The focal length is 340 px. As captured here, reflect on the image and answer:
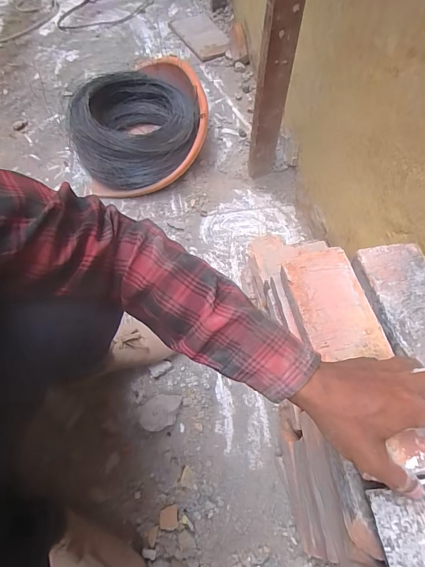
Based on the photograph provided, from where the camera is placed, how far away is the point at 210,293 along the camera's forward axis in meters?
0.288

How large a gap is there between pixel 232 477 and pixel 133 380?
0.864 ft

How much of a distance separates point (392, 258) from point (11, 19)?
2.025m

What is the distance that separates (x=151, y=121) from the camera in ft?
3.578

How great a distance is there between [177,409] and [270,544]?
0.270m

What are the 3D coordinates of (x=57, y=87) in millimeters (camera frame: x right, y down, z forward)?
(-567, -719, 1243)

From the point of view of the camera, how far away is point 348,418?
265 mm

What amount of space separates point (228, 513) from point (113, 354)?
351 millimetres

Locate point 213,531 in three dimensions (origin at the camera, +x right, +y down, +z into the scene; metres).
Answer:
(0.001, 0.427, 0.576)

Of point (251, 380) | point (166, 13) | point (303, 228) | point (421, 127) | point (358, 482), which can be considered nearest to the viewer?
point (251, 380)

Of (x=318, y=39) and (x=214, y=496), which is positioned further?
(x=318, y=39)

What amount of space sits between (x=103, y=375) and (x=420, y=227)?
0.606 m

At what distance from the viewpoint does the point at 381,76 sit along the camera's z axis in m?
0.518

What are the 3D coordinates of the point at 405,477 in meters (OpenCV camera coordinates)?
(0.155, 0.156, 0.269)

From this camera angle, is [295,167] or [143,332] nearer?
[143,332]

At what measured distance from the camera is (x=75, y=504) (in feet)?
1.915

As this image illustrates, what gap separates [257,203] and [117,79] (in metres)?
0.587

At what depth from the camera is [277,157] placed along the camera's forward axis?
957 mm

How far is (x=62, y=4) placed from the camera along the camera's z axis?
174.0 centimetres

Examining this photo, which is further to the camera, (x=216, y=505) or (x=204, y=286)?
(x=216, y=505)

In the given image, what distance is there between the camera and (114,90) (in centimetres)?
104.6

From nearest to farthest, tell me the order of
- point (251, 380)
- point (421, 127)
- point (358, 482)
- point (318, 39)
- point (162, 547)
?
1. point (251, 380)
2. point (358, 482)
3. point (421, 127)
4. point (162, 547)
5. point (318, 39)

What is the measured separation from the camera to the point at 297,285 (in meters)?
0.449
